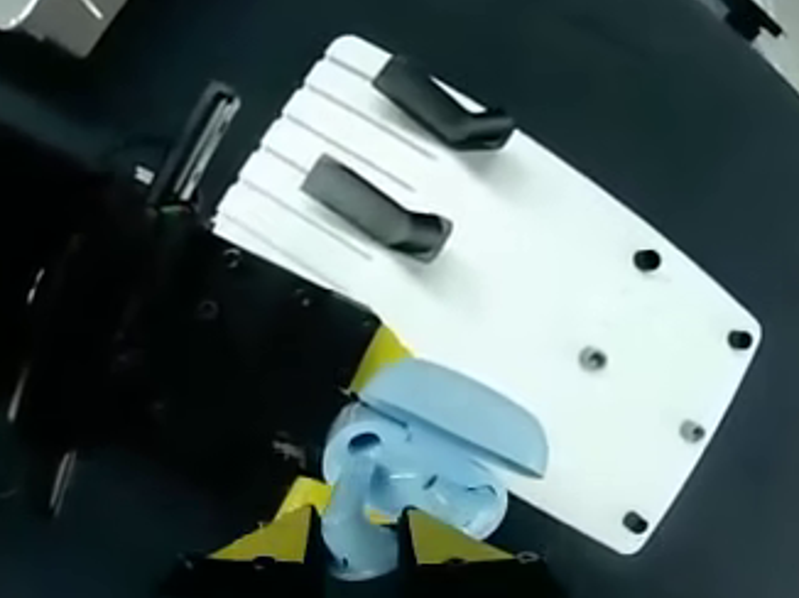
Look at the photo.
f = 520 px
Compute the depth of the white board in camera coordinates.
About 0.246 m.
